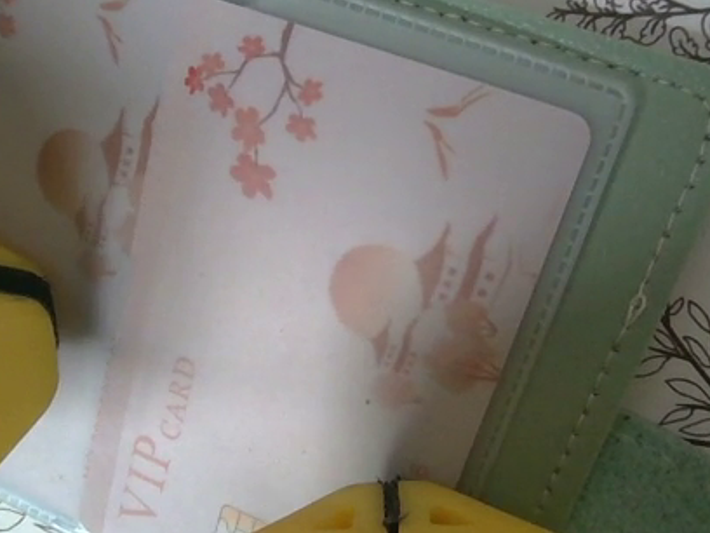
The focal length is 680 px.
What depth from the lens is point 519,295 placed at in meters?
0.083

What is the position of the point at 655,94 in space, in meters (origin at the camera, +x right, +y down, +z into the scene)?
(0.034, -0.020, 0.076)

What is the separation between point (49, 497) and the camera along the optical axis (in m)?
0.119

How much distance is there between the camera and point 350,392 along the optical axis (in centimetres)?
9.3

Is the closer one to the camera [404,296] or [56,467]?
[404,296]

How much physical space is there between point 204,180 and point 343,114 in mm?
22

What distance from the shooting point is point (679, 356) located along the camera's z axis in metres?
0.084

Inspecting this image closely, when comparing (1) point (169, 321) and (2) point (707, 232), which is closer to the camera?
(2) point (707, 232)

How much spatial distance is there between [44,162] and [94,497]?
0.055m

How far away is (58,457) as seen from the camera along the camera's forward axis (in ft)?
0.379

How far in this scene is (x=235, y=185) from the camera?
9.4 centimetres

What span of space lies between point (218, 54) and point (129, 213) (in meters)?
0.027

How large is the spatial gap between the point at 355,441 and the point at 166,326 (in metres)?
0.033

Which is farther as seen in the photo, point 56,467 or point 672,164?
point 56,467

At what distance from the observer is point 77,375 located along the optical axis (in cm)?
11.0

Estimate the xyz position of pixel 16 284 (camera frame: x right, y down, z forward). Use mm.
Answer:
(-47, 3, 97)

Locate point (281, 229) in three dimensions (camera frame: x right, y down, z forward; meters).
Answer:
(-0.010, -0.005, 0.092)

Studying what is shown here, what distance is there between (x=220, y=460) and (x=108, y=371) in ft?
0.074

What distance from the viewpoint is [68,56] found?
3.94 inches

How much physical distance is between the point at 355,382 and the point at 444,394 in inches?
0.48

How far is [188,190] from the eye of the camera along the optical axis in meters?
0.096
